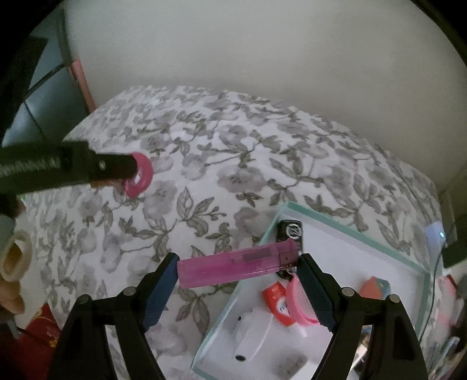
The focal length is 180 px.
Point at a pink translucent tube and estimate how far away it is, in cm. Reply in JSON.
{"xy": [226, 267], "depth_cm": 10.5}
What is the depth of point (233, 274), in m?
0.105
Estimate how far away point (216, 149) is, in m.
0.310
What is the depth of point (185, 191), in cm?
26.6
